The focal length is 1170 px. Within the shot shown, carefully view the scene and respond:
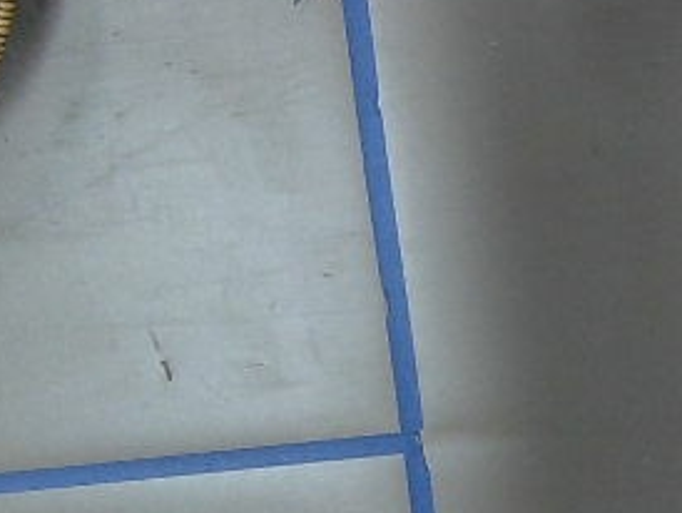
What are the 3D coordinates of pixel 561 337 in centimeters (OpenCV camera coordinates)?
(8.9, 3.3, 47.2)

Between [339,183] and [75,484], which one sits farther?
[75,484]

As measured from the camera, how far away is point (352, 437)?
49.1cm

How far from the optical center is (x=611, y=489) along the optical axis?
48.9 cm

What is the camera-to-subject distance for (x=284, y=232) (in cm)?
46.9

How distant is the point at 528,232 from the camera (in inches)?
18.13

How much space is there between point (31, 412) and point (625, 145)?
27.2 cm

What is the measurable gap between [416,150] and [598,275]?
0.09 metres

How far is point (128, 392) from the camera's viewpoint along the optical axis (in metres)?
0.50

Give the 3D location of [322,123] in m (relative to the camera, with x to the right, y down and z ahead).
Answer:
(-0.007, -0.052, 0.455)

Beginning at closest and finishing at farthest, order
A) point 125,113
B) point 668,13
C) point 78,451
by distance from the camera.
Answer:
1. point 668,13
2. point 125,113
3. point 78,451

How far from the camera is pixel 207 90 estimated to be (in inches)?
17.94

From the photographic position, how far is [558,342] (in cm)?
47.3

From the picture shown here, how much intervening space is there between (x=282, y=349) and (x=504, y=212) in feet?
0.35

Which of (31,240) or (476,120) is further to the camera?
(31,240)

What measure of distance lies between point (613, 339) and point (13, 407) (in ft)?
0.83

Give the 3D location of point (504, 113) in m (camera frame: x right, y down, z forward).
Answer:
(0.063, -0.055, 0.448)

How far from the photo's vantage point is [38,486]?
513 millimetres

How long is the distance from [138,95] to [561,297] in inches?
7.35

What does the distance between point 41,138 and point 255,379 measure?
0.13m

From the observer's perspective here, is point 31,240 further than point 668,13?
Yes

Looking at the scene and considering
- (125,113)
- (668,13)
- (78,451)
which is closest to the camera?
(668,13)

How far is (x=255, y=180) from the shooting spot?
46.4 centimetres
